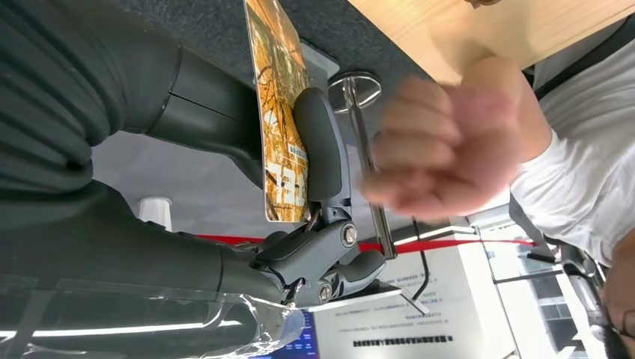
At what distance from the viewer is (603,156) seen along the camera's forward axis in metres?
0.614

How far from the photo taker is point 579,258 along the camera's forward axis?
1871 mm

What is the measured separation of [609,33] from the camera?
62.9 centimetres

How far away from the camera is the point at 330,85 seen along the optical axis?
1.963 metres

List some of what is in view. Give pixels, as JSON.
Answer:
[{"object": "orange patterned ID card", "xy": [281, 112]}]

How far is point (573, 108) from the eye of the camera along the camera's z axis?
2.334 ft

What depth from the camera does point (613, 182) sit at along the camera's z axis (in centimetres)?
60.6
